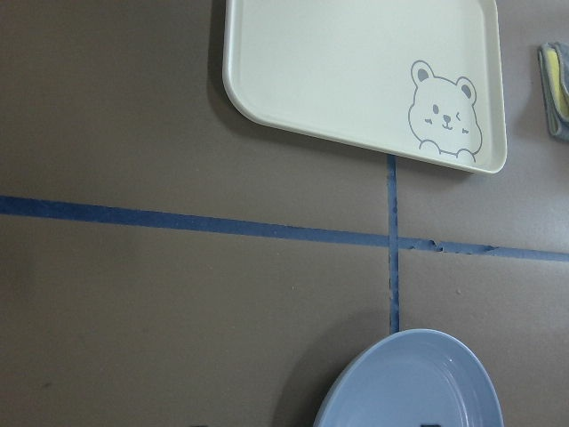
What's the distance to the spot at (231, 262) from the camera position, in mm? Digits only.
277
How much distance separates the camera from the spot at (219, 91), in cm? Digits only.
28.8
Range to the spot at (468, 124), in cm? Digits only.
41.3
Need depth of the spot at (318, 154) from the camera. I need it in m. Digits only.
0.322
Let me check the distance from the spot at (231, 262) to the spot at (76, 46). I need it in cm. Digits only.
16.3
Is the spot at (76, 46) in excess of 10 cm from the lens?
yes
